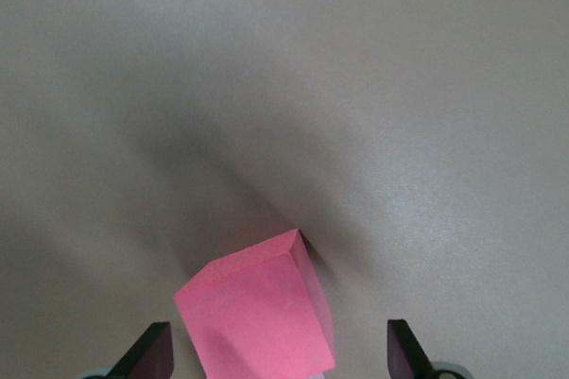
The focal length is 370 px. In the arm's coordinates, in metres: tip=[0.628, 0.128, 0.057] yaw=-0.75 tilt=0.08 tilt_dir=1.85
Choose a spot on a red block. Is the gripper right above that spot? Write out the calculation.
Red block: pixel (257, 328)
Spot straight below the gripper: (280, 325)
Error right in the picture ≈ -0.010 m
Error up in the picture ≈ -0.001 m
Picture right, in the arm's axes = (cos(yaw), sin(yaw)) = (cos(-0.75), sin(-0.75)) = (0.732, -0.682)
Picture up, in the arm's axes = (-sin(yaw), cos(yaw)) = (0.682, 0.732)
Move = error right × picture right + error up × picture up = -0.010 × (0.732, -0.682) + (-0.001) × (0.682, 0.732) = (-0.008, 0.006) m
Target = tip + move = (0.628, 0.128) + (-0.008, 0.006) = (0.620, 0.134) m
Distance to move = √((-0.008)² + 0.006²) = 0.010 m
Lined up (within 0.02 m)? 0.010 < 0.02, so yes
